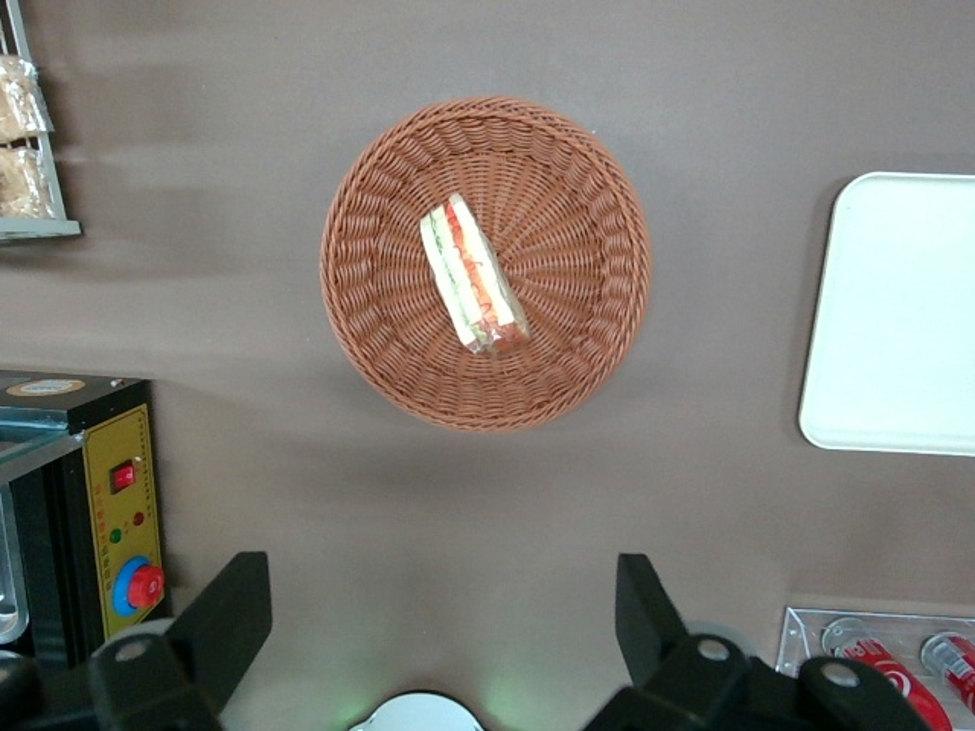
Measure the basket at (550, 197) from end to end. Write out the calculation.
Actual size ≈ 29.2 cm
Edge pixels: (485, 98), (485, 430)
Apparent size = 430 - 98 = 332 px
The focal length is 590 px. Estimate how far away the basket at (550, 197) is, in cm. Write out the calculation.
Distance from the camera = focal length × actual size / apparent size = 590 × 29.2 / 332 = 51.9 cm
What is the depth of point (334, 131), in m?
0.56
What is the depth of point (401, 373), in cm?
57.5
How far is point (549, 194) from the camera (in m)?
0.55
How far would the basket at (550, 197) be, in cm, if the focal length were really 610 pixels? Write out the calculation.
Distance from the camera = focal length × actual size / apparent size = 610 × 29.2 / 332 = 53.7 cm
